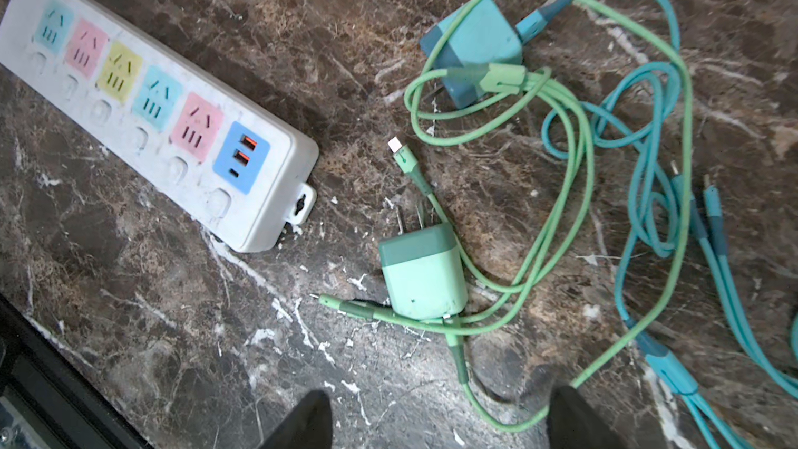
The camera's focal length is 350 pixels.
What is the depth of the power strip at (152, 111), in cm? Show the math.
True size ≈ 7.9 cm
Edge pixels: (123, 159), (185, 60)
Size in the image = √((185 − 123)² + (159 − 60)²) = 117 px
Distance from the camera = focal length × true size ÷ size in the image = 350 × 7.9 ÷ 117 = 23.6 cm
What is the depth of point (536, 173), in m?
0.21
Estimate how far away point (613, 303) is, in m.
0.19
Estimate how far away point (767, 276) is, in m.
0.18
